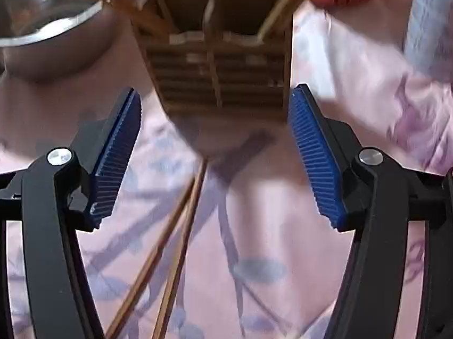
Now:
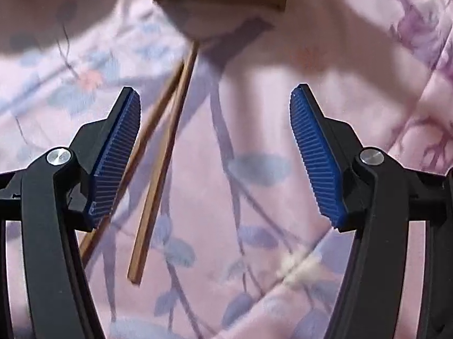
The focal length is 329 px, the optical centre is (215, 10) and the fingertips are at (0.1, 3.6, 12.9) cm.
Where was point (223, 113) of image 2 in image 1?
[230, 223]
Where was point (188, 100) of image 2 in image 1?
[199, 211]
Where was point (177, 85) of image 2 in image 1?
[189, 197]
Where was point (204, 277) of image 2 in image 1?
out of view
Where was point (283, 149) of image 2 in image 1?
[281, 254]
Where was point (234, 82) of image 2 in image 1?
[239, 195]
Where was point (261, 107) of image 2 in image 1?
[263, 217]
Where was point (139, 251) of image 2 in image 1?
[158, 333]
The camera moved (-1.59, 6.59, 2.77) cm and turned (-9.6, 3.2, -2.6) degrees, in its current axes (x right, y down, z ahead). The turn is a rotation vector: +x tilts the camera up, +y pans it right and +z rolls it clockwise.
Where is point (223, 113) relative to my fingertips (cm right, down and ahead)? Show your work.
Match in image 1: (230, 223)
Lens distortion: too large to triangulate
Estimated depth ≈ 24.8 cm
Right of the camera ≈ 0.6 cm
Down from the camera ≈ 8.1 cm
From the fingertips = (right, down, depth) - fingertips = (0.6, 8.1, 24.8) - (0.1, 3.6, 12.9) = (0.5, 4.5, 11.9) cm
Would closing now pinch that exact spot? no
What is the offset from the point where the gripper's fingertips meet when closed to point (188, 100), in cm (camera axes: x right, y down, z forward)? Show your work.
Match in image 1: (199, 211)
Lens distortion: too large to triangulate
Estimated depth ≈ 25.9 cm
Right of the camera ≈ -2.2 cm
Down from the camera ≈ 7.3 cm
From the fingertips = (right, down, depth) - fingertips = (-2.2, 7.3, 25.9) - (0.1, 3.6, 12.9) = (-2.3, 3.7, 13.0) cm
Would closing now pinch that exact spot? no
